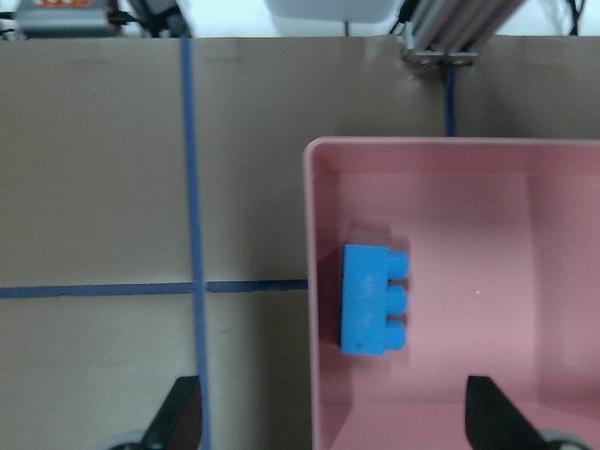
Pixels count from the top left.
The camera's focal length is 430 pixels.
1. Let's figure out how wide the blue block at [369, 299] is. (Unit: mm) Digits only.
58
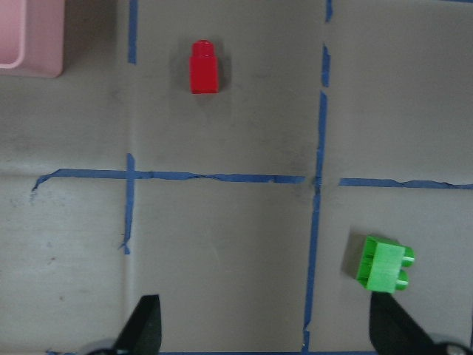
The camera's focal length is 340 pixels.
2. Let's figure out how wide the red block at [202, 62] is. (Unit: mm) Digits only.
30
